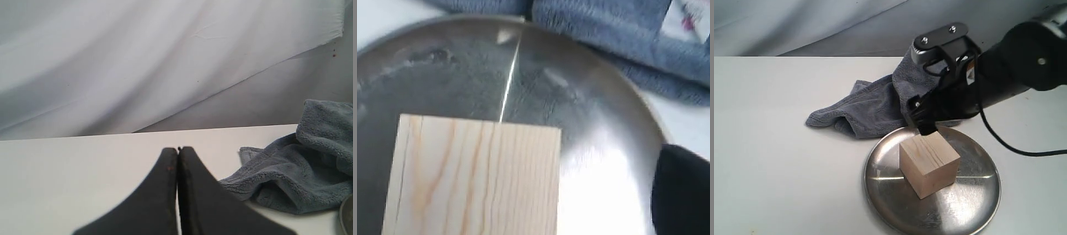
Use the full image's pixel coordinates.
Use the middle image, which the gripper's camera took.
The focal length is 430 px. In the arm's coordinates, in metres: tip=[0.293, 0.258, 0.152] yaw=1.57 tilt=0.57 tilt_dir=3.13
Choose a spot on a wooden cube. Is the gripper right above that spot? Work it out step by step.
Wooden cube: at (471, 208)
Spot straight below the gripper: (490, 187)
Offset right in the picture ~ -0.008 m
Offset up in the picture ~ -0.009 m
Picture right, in the arm's axes = (cos(yaw), sin(yaw)) = (cos(1.57), sin(1.57)) = (0.001, 1.000)
Picture up, in the arm's axes = (-sin(yaw), cos(yaw)) = (-1.000, 0.001)
Move = offset right * picture right + offset up * picture up = -0.008 * (0.001, 1.000) + (-0.009) * (-1.000, 0.001) = (0.009, -0.008) m
New position = tip + move = (0.293, 0.258) + (0.009, -0.008) = (0.302, 0.250) m
Length of the move = sqrt(0.009**2 + (-0.008)**2) = 0.012 m
Lined up (within 0.02 m)? 0.012 < 0.02, so yes
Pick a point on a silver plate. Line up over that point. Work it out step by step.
Silver plate: at (423, 72)
Spot straight below the gripper: (490, 187)
Offset right in the picture ~ -0.044 m
Offset up in the picture ~ 0.072 m
Picture right, in the arm's axes = (cos(yaw), sin(yaw)) = (cos(1.57), sin(1.57)) = (0.001, 1.000)
Picture up, in the arm's axes = (-sin(yaw), cos(yaw)) = (-1.000, 0.001)
Move = offset right * picture right + offset up * picture up = -0.044 * (0.001, 1.000) + 0.072 * (-1.000, 0.001) = (-0.072, -0.044) m
New position = tip + move = (0.293, 0.258) + (-0.072, -0.044) = (0.221, 0.214) m
Length of the move = sqrt((-0.072)**2 + (-0.044)**2) = 0.084 m
Lined up before the move (within 0.02 m)? 0.084 >= 0.02, so no
